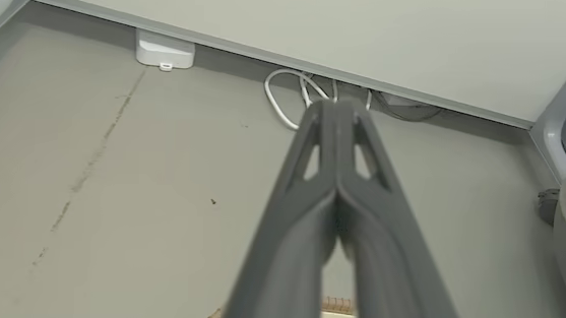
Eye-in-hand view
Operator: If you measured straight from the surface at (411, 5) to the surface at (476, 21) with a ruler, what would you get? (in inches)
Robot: 4.6 inches
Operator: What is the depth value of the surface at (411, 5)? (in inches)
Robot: Looks like 29.7 inches.
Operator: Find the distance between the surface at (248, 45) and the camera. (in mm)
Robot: That's 832 millimetres.
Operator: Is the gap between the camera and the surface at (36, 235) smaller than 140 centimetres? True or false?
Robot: True.
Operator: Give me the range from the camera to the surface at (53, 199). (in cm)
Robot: Around 64.3 centimetres.
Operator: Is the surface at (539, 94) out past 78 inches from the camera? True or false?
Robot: False.
